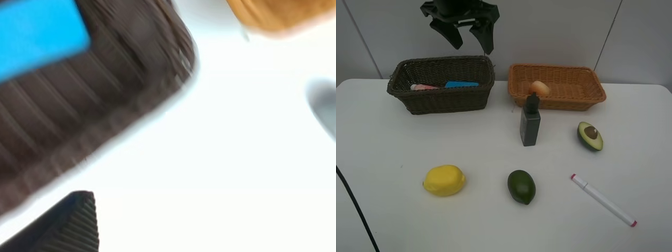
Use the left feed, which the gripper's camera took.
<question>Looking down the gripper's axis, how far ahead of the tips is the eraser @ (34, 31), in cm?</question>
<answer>Roughly 19.1 cm.</answer>
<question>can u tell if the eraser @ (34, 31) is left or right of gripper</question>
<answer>Left, as far as I can tell.</answer>
